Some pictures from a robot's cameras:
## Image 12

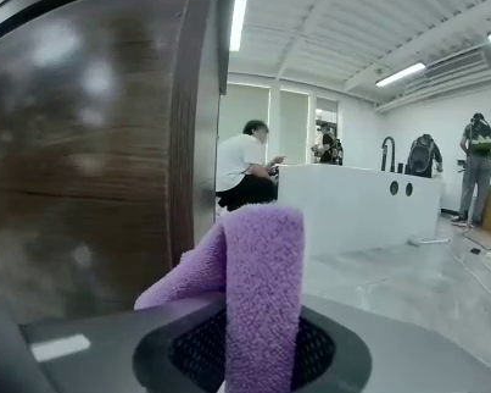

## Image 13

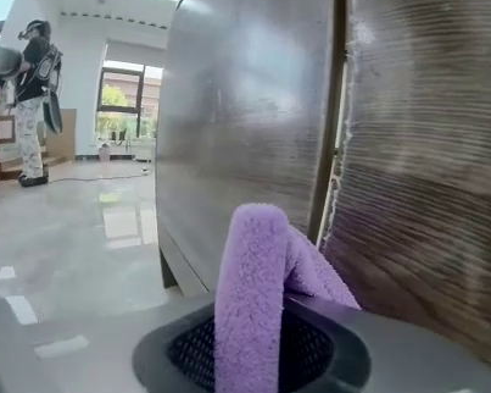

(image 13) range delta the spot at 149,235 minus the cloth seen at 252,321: 64 centimeters
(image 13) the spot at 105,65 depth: 288 centimeters
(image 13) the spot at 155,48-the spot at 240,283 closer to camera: the spot at 240,283
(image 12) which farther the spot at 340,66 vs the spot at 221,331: the spot at 340,66
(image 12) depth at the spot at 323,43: 246 centimeters
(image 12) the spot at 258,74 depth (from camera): 366 centimeters
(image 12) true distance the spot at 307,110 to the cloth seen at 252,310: 480 centimeters
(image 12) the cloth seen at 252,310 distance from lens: 7 centimeters
